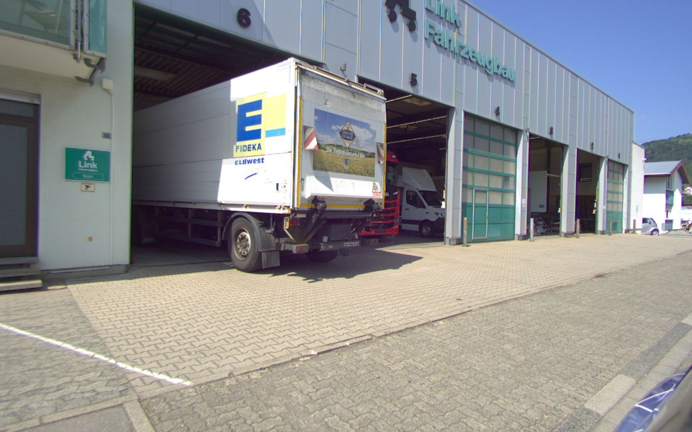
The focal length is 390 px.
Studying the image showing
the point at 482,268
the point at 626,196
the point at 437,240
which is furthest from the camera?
the point at 626,196

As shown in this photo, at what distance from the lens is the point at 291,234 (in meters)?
6.74

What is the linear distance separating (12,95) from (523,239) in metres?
17.8

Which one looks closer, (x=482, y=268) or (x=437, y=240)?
(x=482, y=268)

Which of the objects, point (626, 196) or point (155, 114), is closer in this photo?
point (155, 114)

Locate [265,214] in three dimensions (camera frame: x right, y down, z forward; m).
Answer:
(-1.53, -0.03, 7.38)

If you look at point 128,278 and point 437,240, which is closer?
point 128,278

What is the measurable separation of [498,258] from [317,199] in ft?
21.2

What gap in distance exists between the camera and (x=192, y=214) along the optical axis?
9781 mm

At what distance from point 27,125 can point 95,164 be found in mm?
1059

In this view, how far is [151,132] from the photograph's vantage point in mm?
9869

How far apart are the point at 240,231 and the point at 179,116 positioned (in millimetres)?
3348

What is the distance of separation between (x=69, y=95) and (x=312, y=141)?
400 centimetres

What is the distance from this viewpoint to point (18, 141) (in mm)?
5918

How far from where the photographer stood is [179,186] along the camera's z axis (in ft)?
29.2

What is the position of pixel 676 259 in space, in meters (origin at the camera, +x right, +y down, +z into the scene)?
(11.04, 1.39, 13.67)

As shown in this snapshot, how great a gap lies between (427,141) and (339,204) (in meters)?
34.4

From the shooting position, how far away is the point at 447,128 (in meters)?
14.2

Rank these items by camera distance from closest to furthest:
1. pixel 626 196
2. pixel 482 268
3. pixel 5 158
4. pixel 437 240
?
1. pixel 5 158
2. pixel 482 268
3. pixel 437 240
4. pixel 626 196

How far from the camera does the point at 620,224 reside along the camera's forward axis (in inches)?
1097

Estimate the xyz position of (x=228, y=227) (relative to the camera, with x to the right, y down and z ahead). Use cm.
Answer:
(-238, 21, 789)

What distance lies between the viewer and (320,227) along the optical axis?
7.29 m

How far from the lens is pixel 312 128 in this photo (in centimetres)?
666
